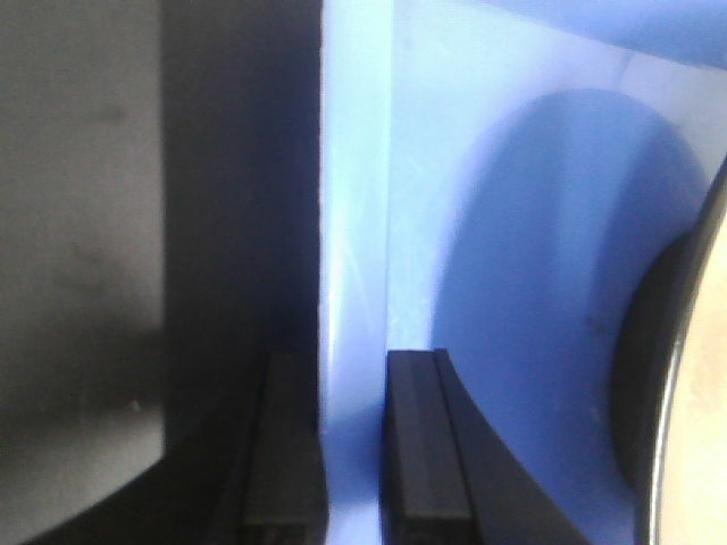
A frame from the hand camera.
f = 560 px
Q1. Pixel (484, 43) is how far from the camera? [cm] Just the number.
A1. 15.4

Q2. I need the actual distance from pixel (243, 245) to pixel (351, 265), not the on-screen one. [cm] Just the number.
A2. 5.9

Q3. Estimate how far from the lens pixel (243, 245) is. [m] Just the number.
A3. 0.139

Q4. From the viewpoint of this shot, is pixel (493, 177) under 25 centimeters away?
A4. yes

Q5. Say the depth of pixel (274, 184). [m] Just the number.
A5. 0.140

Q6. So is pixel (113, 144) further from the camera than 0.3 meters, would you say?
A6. no

